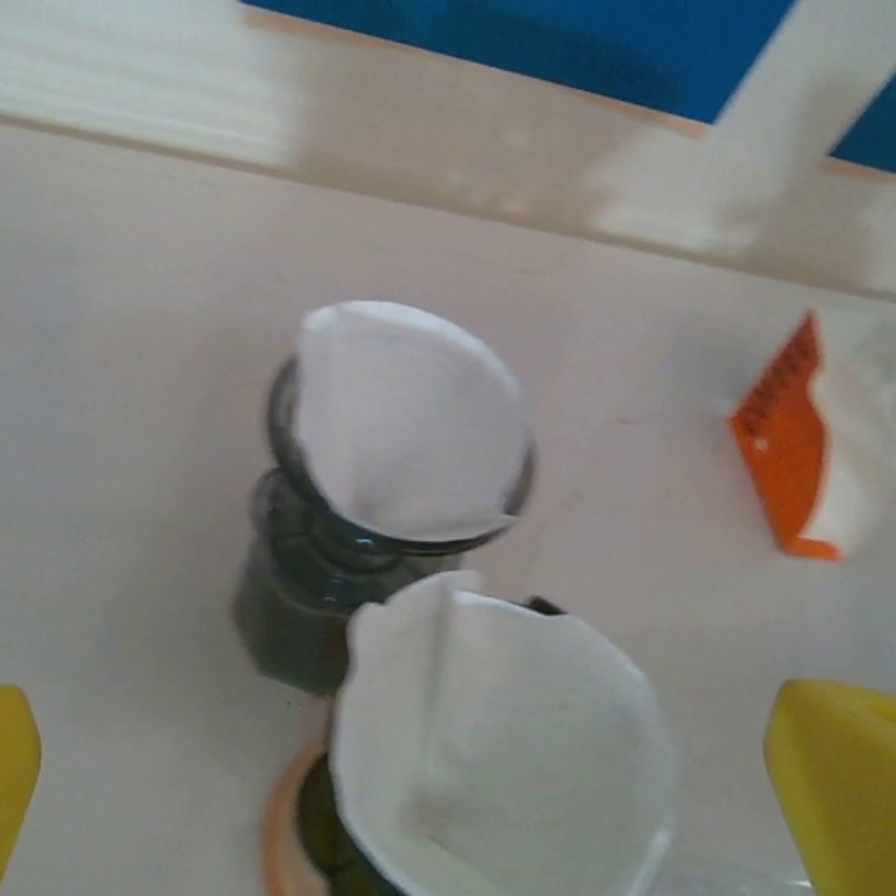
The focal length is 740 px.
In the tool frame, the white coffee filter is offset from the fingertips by 3.9 cm to the right, 12.9 cm down and 11.2 cm forward.
